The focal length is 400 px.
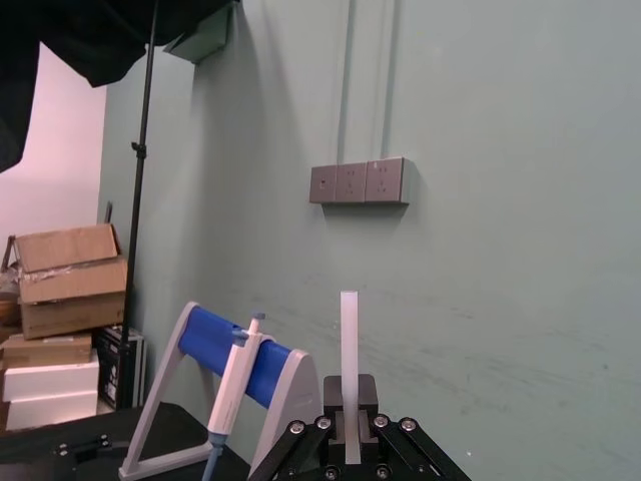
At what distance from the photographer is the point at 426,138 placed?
2.509 ft

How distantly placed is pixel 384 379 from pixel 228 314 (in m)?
0.604

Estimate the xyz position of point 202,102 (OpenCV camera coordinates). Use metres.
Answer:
(-0.447, -0.530, 1.442)

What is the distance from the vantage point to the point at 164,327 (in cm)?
157.4

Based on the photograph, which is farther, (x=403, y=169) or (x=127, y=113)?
(x=127, y=113)

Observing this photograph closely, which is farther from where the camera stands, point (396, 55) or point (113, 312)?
point (113, 312)

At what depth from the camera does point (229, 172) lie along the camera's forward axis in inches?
50.40

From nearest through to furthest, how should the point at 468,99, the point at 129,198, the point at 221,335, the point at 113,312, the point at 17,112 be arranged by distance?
1. the point at 221,335
2. the point at 468,99
3. the point at 17,112
4. the point at 113,312
5. the point at 129,198

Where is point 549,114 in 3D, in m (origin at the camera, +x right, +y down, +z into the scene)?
(0.352, -0.207, 0.611)

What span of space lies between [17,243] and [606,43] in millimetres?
1917

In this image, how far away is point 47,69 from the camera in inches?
85.71

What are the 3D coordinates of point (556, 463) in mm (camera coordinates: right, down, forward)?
(343, 320, 578)

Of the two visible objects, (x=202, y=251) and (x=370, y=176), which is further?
(x=202, y=251)

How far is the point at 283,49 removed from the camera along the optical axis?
43.50 inches

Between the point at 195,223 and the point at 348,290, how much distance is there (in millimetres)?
773

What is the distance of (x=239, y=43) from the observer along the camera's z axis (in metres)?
1.277

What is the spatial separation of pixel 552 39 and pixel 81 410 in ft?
6.153

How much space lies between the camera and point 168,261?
1.575 meters

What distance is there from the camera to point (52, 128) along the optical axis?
2.211m

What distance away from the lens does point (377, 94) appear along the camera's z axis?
0.857m

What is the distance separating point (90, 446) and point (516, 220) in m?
0.668

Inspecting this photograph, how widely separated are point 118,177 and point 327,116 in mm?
1624

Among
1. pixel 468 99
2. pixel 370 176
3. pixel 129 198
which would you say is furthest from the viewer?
pixel 129 198
